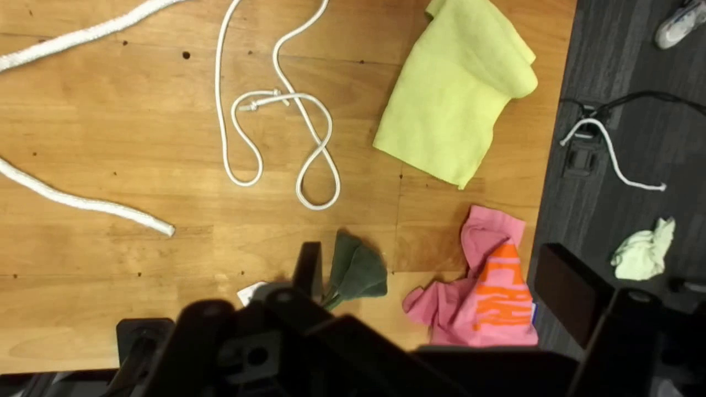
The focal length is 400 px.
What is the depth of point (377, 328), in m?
0.647
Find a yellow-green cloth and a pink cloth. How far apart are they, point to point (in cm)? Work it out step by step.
Yellow-green cloth: at (452, 100), depth ≈ 56.6 cm
Pink cloth: at (499, 298), depth ≈ 58.4 cm
Difference across the image ≈ 29.1 cm
Depth difference = 58.4 − 56.6 = 1.8 cm
Straight-line distance = √(difference across the image² + depth difference²) = √(29.1² + 1.8²) = 29.2 cm
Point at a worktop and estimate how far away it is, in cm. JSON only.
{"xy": [105, 133], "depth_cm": 51.1}
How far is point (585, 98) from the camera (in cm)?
162.8
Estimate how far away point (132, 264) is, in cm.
56.0
